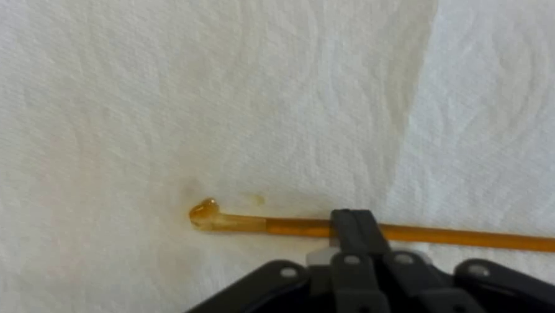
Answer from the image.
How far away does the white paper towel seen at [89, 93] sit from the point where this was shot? 0.158 m.
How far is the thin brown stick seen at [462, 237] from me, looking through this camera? 0.172 m.
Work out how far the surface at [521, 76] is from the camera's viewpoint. 0.160 m.
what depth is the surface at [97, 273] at 0.173 m.
